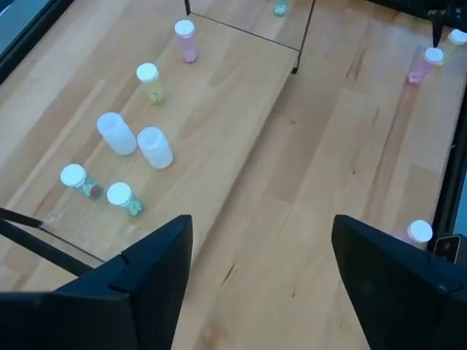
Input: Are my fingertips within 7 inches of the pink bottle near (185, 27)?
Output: Nope
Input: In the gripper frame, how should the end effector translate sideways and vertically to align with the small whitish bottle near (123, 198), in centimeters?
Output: Left 13.2 centimeters and down 8.5 centimeters
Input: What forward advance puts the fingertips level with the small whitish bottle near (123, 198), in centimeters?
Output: 22.2 centimeters
